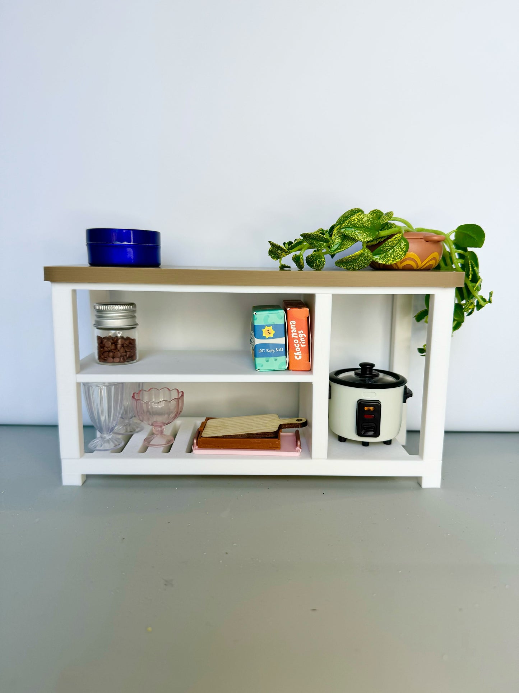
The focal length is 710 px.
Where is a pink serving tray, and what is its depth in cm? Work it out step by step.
Position in the image: (284, 450)
Endpoints: (194, 453), (300, 445)
Span in the image = √((300 − 194)² + (453 − 445)²) = 106 px
Actual span ≈ 6.3 cm
Distance = focal length × actual span / span in the image = 710 × 6.3 / 106 = 42.2 cm
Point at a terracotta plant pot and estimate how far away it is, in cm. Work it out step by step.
Position in the image: (416, 252)
Endpoints: (371, 266), (444, 240)
Span in the image = √((444 − 371)² + (266 − 240)²) = 77 px
Actual span ≈ 4.4 cm
Distance = focal length × actual span / span in the image = 710 × 4.4 / 77 = 40.6 cm
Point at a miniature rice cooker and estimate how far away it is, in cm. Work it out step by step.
Position in the image: (367, 403)
Endpoints: (329, 400), (401, 407)
Span in the image = √((401 − 329)² + (407 − 400)²) = 72 px
Actual span ≈ 4.3 cm
Distance = focal length × actual span / span in the image = 710 × 4.3 / 72 = 42.4 cm
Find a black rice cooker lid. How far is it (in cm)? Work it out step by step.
Position in the image: (367, 377)
Endpoints: (329, 375), (406, 379)
Span in the image = √((406 − 329)² + (379 − 375)²) = 77 px
Actual span ≈ 4.6 cm
Distance = focal length × actual span / span in the image = 710 × 4.6 / 77 = 42.4 cm
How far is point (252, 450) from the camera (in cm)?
41.7
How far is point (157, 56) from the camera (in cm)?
45.7
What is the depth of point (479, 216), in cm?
47.4
